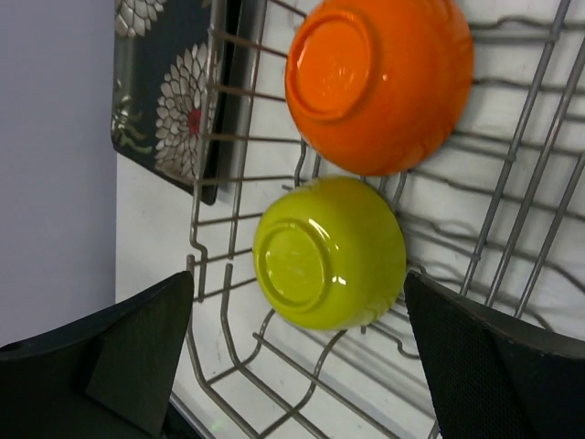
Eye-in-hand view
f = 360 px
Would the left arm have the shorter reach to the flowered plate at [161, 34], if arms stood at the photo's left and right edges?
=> yes
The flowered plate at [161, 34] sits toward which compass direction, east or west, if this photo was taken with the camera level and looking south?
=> east
